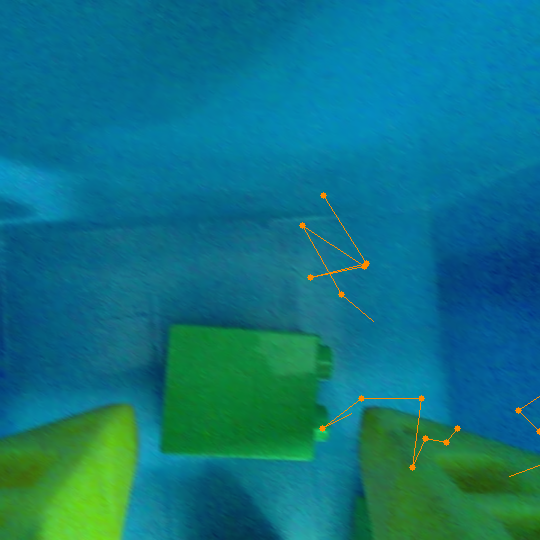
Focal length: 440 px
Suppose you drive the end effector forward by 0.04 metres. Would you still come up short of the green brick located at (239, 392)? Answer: nope
